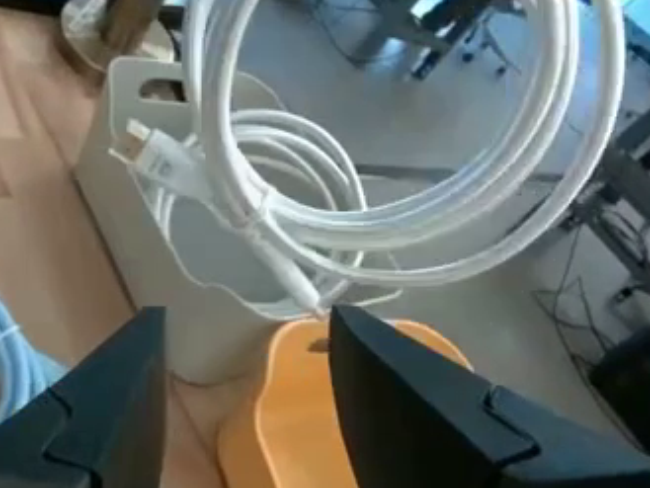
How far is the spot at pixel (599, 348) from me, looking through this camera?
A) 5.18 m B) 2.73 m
B
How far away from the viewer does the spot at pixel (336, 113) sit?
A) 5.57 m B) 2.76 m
B
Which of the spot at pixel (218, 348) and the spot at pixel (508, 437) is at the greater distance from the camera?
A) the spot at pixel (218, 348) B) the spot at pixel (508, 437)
A
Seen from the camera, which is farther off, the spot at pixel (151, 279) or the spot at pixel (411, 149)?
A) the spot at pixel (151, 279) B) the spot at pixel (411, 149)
B
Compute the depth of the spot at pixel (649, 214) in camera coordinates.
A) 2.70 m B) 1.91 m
A
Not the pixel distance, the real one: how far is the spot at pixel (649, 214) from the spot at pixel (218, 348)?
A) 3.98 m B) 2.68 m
B
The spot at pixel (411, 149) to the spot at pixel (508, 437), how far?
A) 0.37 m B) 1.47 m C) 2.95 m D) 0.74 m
C
